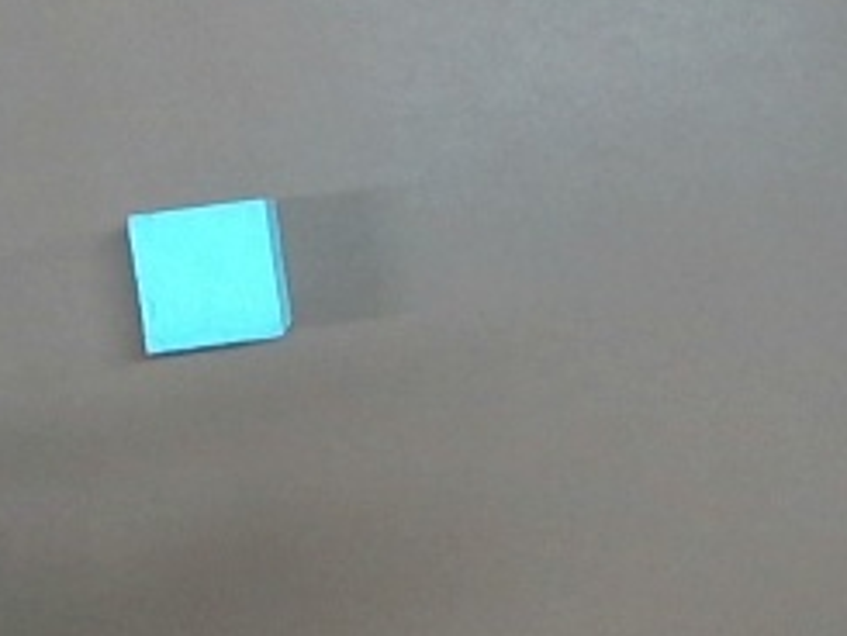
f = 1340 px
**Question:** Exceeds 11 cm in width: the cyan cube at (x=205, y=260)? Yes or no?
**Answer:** No

